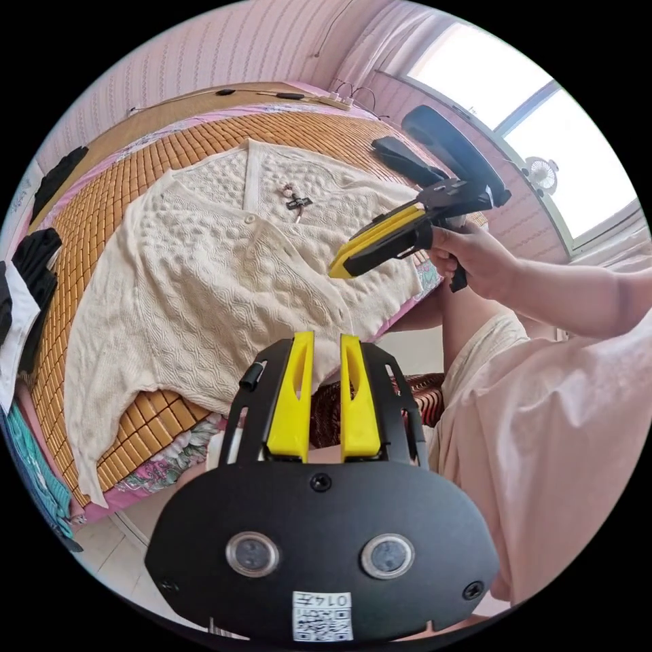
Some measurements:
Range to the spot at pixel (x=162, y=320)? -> Looks like 198 millimeters.
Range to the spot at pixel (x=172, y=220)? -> Looks like 228 millimeters.
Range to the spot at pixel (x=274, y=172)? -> Looks like 322 millimeters.
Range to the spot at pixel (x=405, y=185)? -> Looks like 435 millimeters.
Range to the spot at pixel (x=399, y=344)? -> Looks like 960 millimeters.
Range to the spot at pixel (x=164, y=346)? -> Looks like 193 millimeters.
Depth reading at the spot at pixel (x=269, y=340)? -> Somewhere near 241 millimeters.
